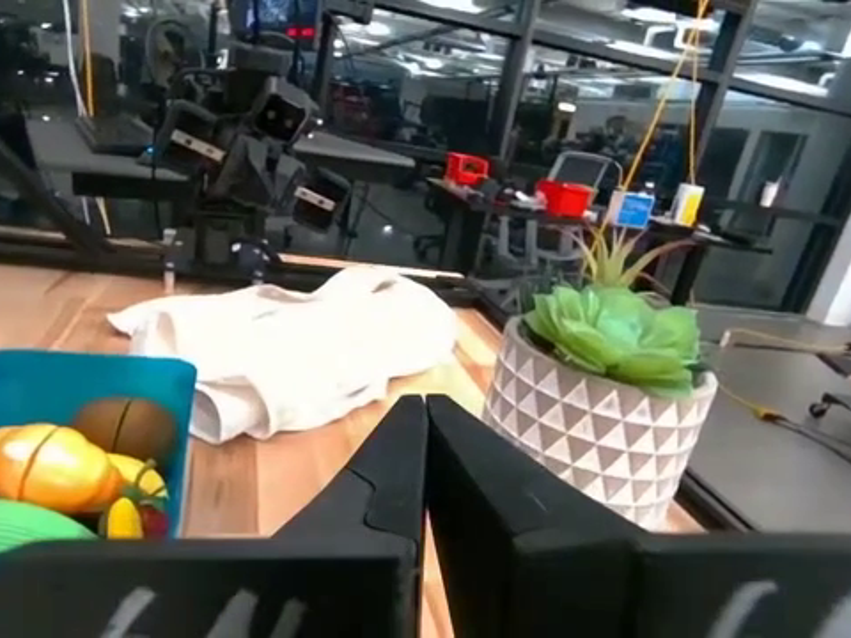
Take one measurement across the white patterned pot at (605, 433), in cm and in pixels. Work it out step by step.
Physical span: about 11.8 cm
Edges: (489, 397), (688, 453)
Span in pixels = sqrt((688 - 489)^2 + (453 - 397)^2) = 207 px
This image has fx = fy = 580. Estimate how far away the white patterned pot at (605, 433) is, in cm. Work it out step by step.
Distance from the camera = focal length * physical span / span in pixels = 580 * 11.8 / 207 = 33.1 cm
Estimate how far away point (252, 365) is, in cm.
47.6
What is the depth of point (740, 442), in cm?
256.1
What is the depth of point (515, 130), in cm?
359.9
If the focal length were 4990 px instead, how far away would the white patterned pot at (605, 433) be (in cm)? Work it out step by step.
Distance from the camera = focal length * physical span / span in pixels = 4990 * 11.8 / 207 = 284.5 cm
